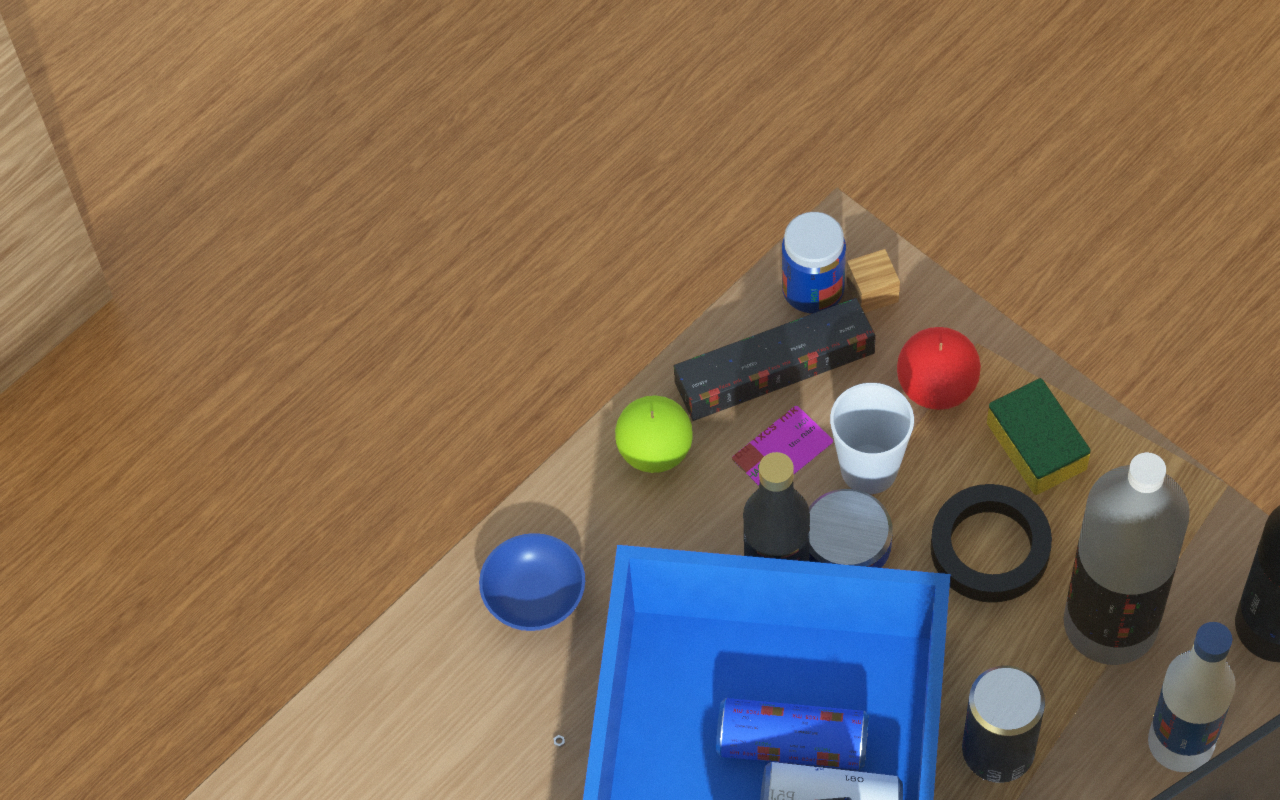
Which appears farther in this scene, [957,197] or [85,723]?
[957,197]

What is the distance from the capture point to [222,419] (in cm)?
374.1

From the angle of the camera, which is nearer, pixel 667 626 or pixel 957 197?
pixel 667 626

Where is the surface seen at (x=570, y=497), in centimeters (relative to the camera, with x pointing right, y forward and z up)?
(-6.7, 281.1, -9.3)

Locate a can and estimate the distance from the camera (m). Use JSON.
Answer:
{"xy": [792, 733], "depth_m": 2.627}

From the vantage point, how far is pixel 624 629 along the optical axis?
2.656 metres

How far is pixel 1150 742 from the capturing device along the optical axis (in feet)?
8.713

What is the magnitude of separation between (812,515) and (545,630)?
27.2 centimetres

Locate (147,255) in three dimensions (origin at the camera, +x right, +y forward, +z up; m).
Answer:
(-0.648, 3.863, 0.190)

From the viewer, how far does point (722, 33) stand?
13.102ft

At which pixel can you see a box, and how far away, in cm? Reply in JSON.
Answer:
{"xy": [774, 359], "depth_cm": 283.0}

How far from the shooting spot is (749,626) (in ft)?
8.971

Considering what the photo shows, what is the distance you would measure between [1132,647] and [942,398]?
0.302 m

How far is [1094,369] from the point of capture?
3.722 metres

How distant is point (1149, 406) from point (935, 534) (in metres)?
1.020

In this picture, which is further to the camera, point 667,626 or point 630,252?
point 630,252

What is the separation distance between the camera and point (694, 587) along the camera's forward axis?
268.3cm

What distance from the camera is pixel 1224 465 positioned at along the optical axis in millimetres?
3650

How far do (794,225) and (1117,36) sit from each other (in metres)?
1.282
